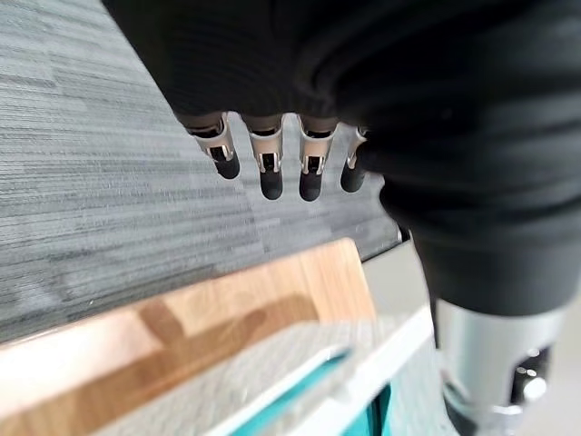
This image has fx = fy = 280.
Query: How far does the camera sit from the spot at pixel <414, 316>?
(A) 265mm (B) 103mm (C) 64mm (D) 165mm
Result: (D)
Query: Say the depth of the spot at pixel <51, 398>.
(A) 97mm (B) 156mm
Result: (B)
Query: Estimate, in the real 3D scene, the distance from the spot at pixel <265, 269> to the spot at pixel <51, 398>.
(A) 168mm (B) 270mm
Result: (A)
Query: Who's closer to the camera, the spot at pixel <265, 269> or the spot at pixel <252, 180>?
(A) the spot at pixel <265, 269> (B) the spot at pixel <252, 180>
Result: (A)
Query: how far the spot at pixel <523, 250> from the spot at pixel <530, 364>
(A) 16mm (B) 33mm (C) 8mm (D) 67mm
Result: (B)
